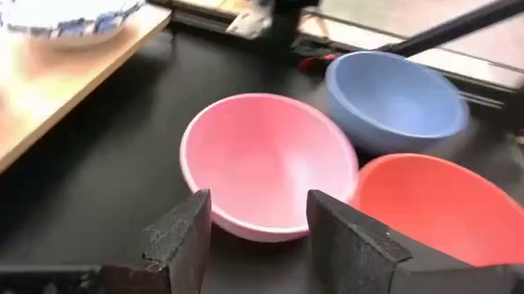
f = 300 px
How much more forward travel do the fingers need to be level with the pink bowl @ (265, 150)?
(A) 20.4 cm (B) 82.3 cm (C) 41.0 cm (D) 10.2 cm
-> (A)
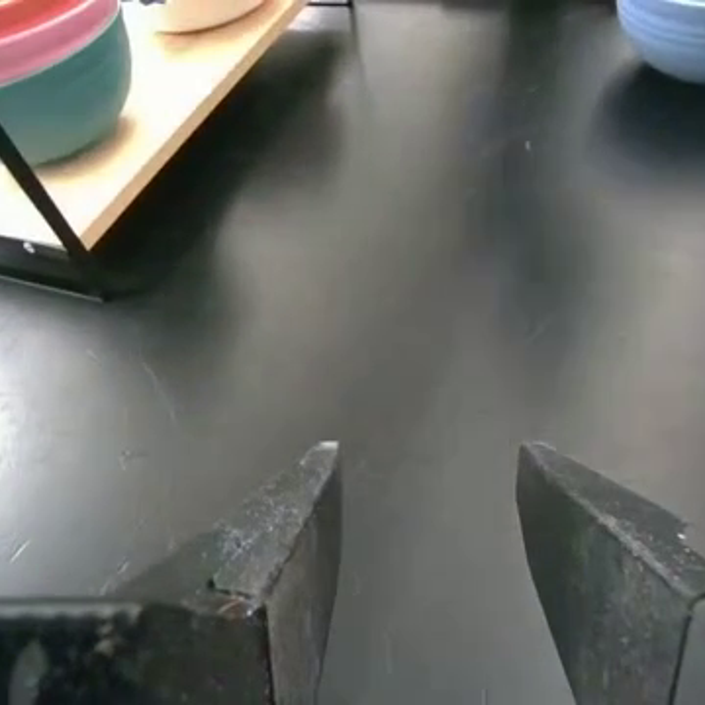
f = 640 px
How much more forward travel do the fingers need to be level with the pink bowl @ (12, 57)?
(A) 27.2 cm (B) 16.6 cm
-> (A)
